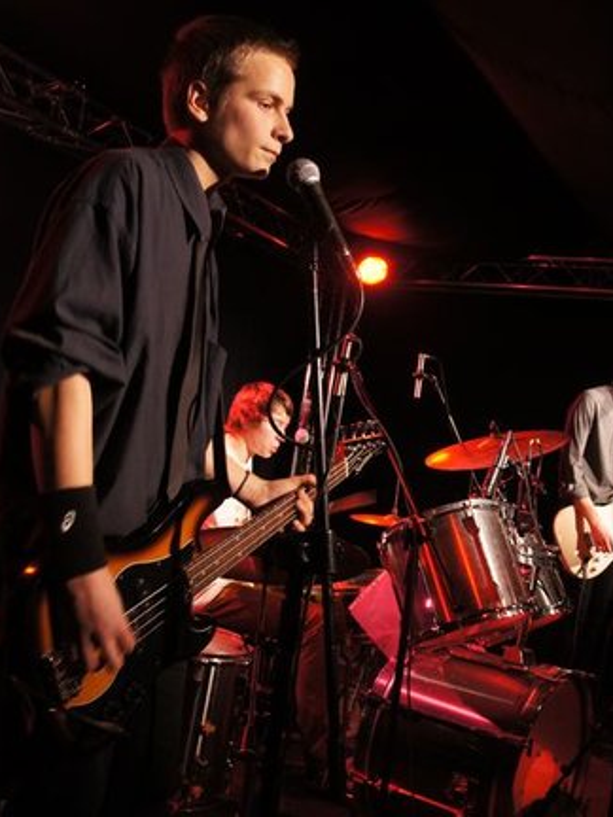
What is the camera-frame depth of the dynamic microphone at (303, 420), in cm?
295.0
